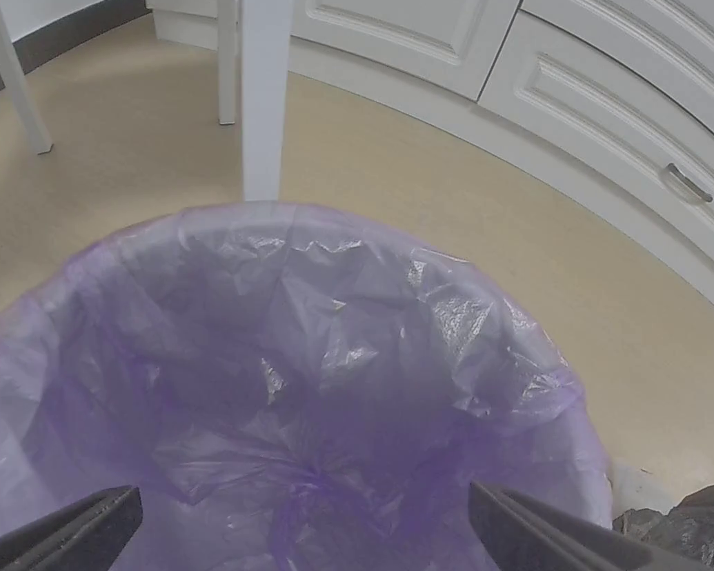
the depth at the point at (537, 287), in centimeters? Maybe 50.1 centimeters.
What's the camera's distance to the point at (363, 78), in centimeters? Around 66.8 centimeters.
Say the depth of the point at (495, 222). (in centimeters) Its depth is about 56.0 centimeters.
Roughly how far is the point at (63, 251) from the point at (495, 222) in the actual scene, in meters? My estimate is 0.622 meters.
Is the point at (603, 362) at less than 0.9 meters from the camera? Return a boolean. true
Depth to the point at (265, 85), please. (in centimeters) Depth: 18.8 centimeters.
